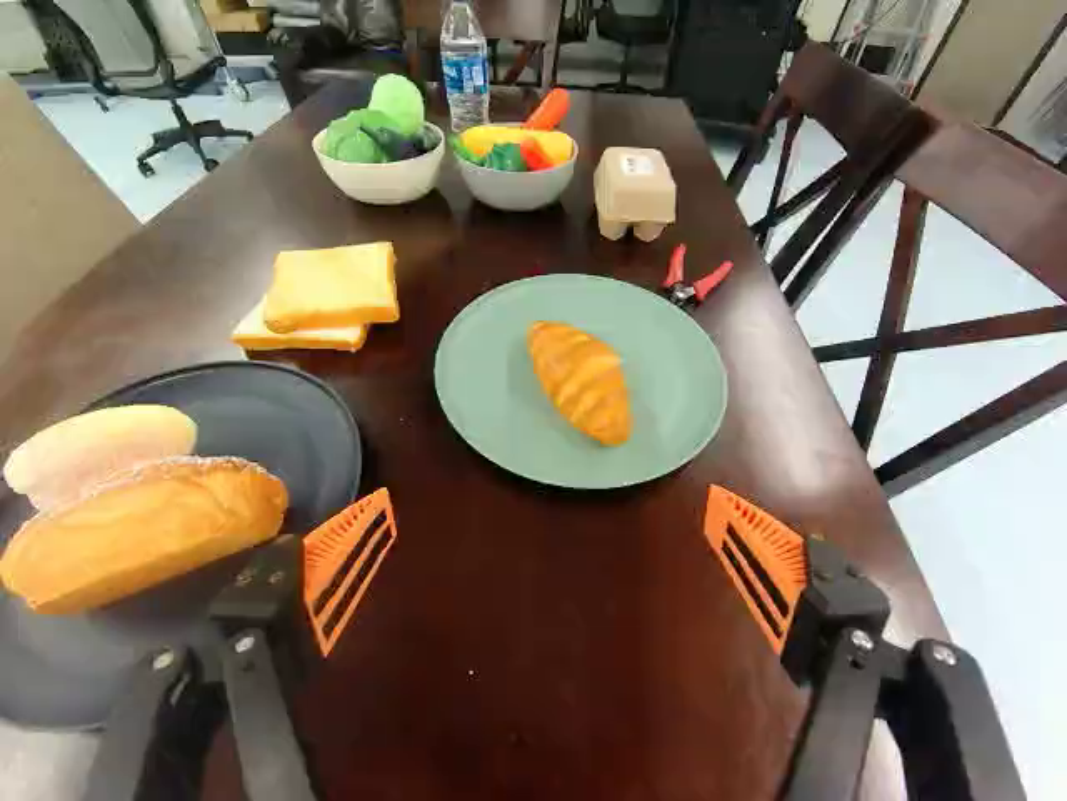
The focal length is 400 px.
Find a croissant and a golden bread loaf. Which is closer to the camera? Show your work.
Croissant: pixel (579, 371), depth ≈ 31.5 cm
Golden bread loaf: pixel (164, 518), depth ≈ 21.4 cm
Comparison: 21.4 < 31.5
Closer: golden bread loaf
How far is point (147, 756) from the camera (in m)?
0.079
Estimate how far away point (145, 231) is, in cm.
48.9
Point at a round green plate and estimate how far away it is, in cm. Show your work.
Position in the image: (494, 401)
Opposite edges: (435, 381), (726, 381)
Apparent span = 726 − 435 = 291 px
Actual span ≈ 25.5 cm
Depth = focal length × actual span / apparent span = 400 × 25.5 / 291 = 35.1 cm
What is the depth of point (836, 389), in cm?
137.9
